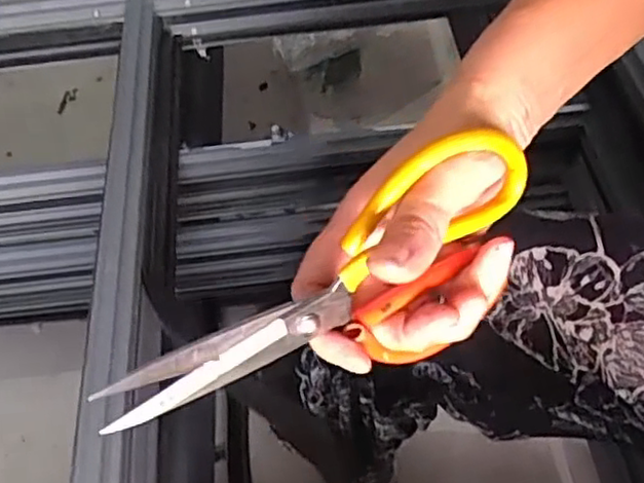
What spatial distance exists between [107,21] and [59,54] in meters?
0.090

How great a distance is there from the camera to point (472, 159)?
0.918 feet

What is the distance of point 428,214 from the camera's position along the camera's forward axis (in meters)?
0.260

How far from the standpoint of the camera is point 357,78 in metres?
1.382

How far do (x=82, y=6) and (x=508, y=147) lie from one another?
0.794m

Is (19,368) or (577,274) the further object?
(19,368)

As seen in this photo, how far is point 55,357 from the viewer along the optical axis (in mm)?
1018

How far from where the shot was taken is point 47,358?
102.1 centimetres

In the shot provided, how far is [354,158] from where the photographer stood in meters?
0.836

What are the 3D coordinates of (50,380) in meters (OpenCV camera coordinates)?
(-0.398, 0.204, 0.986)

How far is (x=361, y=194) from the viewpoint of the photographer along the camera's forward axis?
0.981 ft

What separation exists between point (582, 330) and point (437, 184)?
20.3 centimetres

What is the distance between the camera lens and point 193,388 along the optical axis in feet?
0.844

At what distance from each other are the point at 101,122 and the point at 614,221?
1.217 metres

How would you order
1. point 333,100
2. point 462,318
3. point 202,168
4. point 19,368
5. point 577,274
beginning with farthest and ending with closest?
1. point 333,100
2. point 19,368
3. point 202,168
4. point 577,274
5. point 462,318

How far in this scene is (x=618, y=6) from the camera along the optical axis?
33.6 cm

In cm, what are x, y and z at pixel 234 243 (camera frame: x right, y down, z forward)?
(-11.3, 0.2, 86.9)

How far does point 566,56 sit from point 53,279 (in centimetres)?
73.9

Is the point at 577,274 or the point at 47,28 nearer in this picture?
the point at 577,274

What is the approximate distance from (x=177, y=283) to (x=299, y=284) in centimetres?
63.0

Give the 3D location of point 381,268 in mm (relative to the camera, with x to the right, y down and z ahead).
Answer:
(21, 10, 242)

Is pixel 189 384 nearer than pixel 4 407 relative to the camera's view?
Yes

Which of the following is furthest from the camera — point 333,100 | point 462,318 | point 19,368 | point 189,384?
point 333,100
